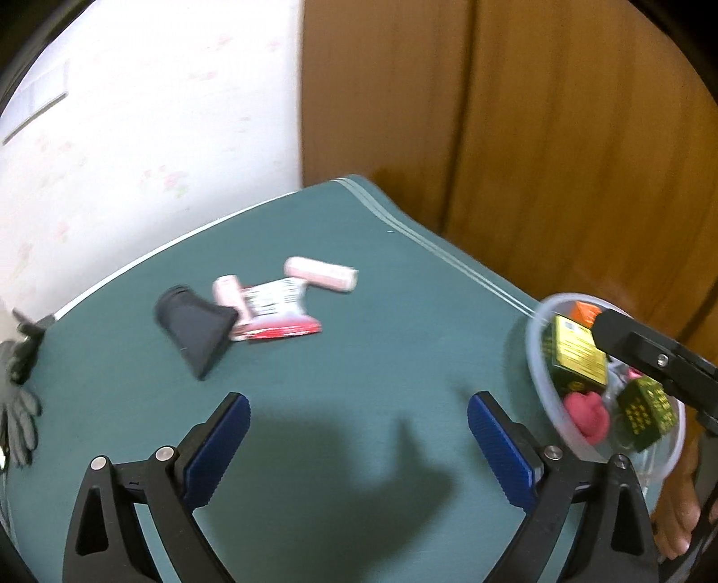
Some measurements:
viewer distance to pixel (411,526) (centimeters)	13.4
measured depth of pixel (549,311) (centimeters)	21.0
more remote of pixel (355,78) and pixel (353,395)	pixel (355,78)
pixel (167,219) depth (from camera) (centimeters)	46.2
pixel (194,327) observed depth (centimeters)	20.0
